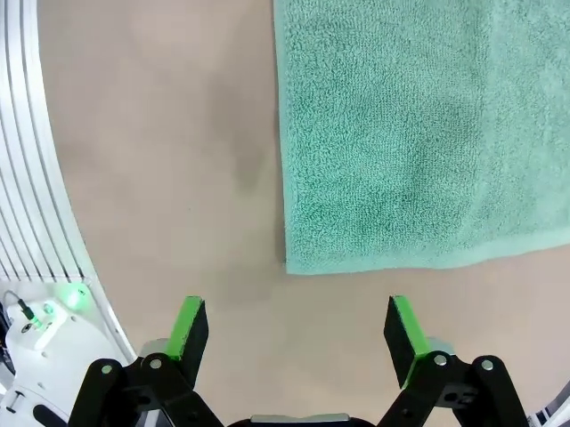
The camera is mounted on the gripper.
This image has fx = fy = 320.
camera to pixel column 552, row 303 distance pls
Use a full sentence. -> Along the camera's viewing axis, pixel column 552, row 303 is 236 millimetres out.
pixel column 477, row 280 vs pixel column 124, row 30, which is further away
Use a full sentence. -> In terms of distance to the camera, between pixel column 477, row 280 and pixel column 124, row 30 the larger belongs to pixel column 477, row 280.
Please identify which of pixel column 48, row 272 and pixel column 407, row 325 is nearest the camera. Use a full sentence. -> For pixel column 48, row 272 versus pixel column 407, row 325, closer to the camera is pixel column 407, row 325.
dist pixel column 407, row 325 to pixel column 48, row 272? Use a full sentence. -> The direct distance between pixel column 407, row 325 and pixel column 48, row 272 works out to 471 millimetres.
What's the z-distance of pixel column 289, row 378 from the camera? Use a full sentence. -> In this image, the depth of pixel column 289, row 378 is roughly 258 millimetres.
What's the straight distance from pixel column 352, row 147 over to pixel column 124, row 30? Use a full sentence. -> From pixel column 352, row 147 to pixel column 124, row 30 it is 141 millimetres.
